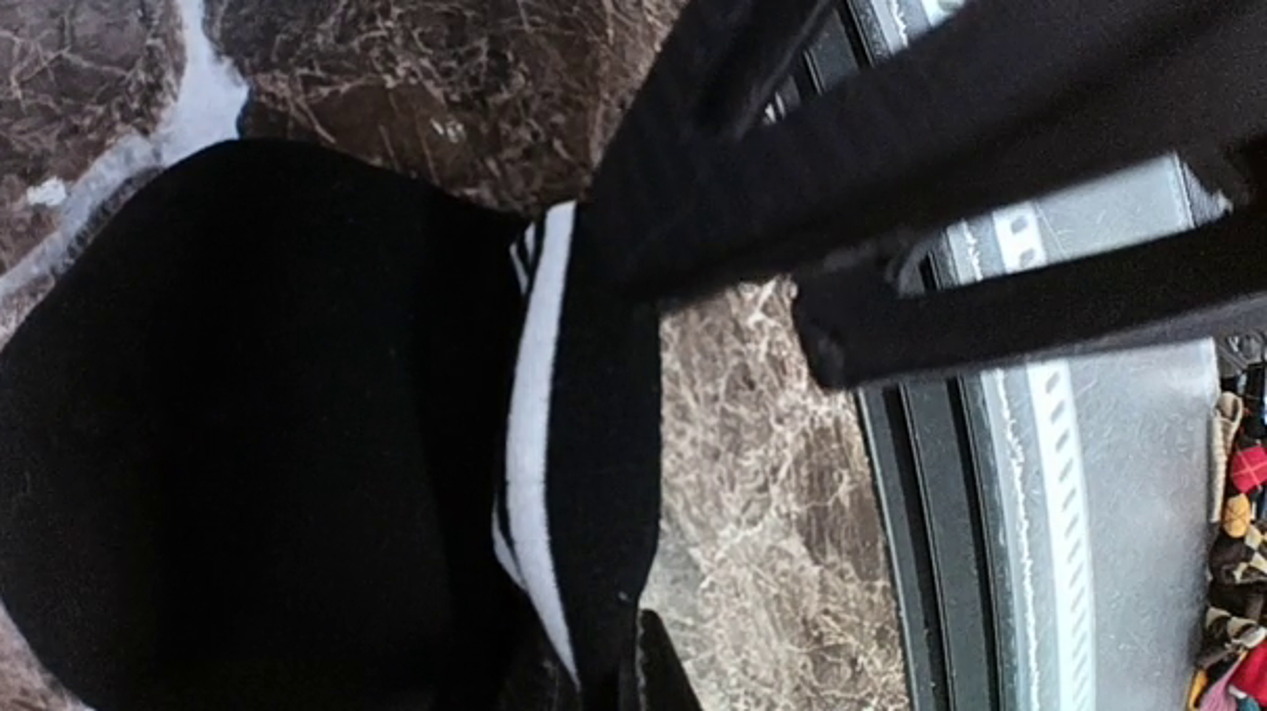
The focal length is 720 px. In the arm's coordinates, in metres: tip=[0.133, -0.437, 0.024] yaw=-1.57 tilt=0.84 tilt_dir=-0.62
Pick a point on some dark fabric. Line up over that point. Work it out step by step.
Dark fabric: pixel (228, 456)
Going straight down, the gripper lands at: (562, 628)
Gap right in the image ~ -0.049 m
Gap up in the image ~ 0.027 m
Image right, in the arm's axes = (cos(yaw), sin(yaw)) = (cos(-1.57), sin(-1.57)) = (0.001, -1.000)
Image up, in the arm's axes = (-sin(yaw), cos(yaw)) = (1.000, 0.001)
Move = gap right * image right + gap up * image up = -0.049 * (0.001, -1.000) + 0.027 * (1.000, 0.001) = (0.027, 0.049) m
Target = tip + move = (0.133, -0.437) + (0.027, 0.049) = (0.160, -0.388) m
Distance to move = sqrt(0.027**2 + 0.049**2) = 0.056 m
Lined up to begin with (within 0.02 m)? 0.056 >= 0.02, so no
